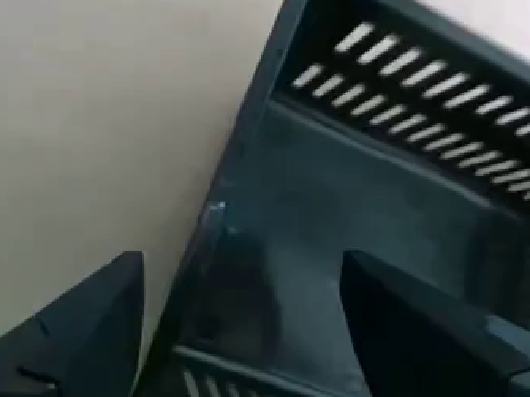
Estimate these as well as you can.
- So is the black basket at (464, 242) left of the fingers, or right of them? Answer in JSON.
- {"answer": "right"}
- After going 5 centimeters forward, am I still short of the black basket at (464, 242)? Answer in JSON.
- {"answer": true}
